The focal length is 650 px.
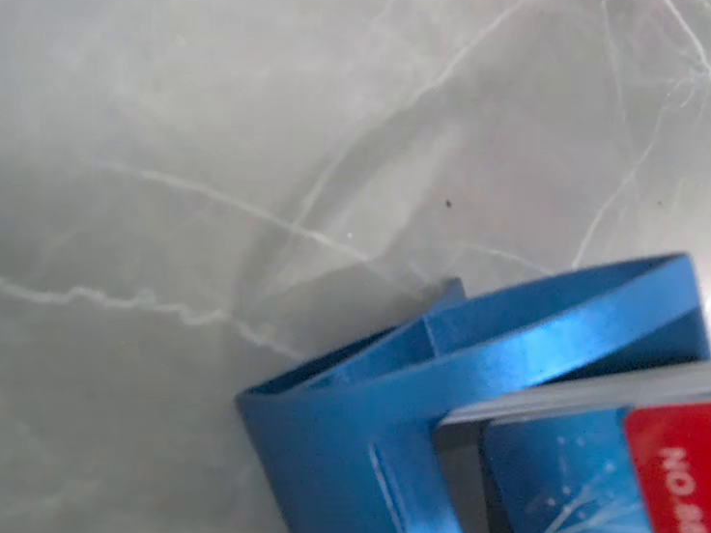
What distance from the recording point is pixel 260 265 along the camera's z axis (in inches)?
3.75

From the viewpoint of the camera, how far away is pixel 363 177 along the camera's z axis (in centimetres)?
10.5

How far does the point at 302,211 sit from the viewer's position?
0.325ft

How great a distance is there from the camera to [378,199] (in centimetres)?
10.6

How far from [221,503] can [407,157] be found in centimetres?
5.8

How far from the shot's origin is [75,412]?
8.2 cm

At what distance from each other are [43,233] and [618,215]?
10.8 cm

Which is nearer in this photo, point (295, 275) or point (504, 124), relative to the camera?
point (295, 275)

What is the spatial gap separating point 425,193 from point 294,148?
0.078 feet

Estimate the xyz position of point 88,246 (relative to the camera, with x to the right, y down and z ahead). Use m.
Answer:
(-0.032, -0.002, 0.085)

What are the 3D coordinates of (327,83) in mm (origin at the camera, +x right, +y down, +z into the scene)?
(-3, -25, 103)

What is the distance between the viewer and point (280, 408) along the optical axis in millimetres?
84

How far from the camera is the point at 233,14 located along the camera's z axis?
0.097 m

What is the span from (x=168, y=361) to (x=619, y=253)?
95 millimetres

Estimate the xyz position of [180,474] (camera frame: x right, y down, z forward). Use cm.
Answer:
(-2.2, 2.6, 8.7)

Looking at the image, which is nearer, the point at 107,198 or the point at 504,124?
the point at 107,198

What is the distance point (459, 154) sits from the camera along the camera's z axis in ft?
0.378

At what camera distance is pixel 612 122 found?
5.42 inches

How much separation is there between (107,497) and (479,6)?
0.314 feet

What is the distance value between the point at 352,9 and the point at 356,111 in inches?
0.58
